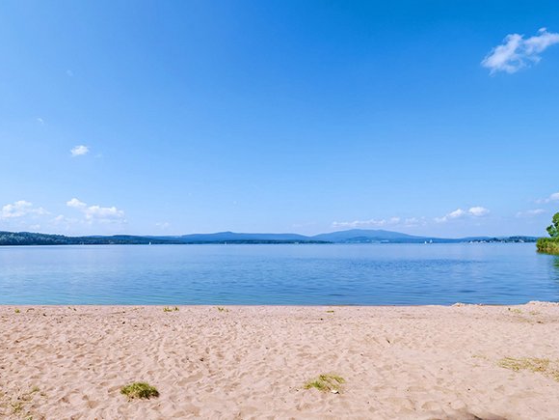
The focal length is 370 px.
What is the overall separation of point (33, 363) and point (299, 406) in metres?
6.94

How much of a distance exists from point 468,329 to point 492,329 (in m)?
0.90

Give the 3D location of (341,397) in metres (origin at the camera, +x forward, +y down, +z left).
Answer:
(7.80, 3.79, -1.21)

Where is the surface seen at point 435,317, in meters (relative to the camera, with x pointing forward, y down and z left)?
(18.47, 4.99, -7.10)

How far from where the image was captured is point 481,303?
27.0 m

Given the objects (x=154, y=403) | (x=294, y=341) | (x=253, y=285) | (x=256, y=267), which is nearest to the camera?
(x=154, y=403)

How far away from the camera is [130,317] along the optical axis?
17143mm

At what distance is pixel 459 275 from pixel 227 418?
4699 centimetres

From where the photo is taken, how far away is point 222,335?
517 inches

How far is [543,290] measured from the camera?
3342 centimetres

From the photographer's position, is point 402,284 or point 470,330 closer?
point 470,330

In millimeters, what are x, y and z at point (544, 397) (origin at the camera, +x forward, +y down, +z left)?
(8205, 3745, -5211)

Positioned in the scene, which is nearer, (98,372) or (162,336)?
(98,372)

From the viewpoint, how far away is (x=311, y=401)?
758cm

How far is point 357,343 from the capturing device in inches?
488

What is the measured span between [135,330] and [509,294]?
29330mm

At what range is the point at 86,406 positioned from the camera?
675 cm

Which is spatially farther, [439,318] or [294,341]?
[439,318]

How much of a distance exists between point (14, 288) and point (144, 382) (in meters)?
32.8

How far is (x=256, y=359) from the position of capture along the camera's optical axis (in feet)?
34.0

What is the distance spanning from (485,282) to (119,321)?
37064 millimetres

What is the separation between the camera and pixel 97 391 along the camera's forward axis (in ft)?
24.5

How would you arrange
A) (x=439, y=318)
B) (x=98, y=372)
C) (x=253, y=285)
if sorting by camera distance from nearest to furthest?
(x=98, y=372)
(x=439, y=318)
(x=253, y=285)
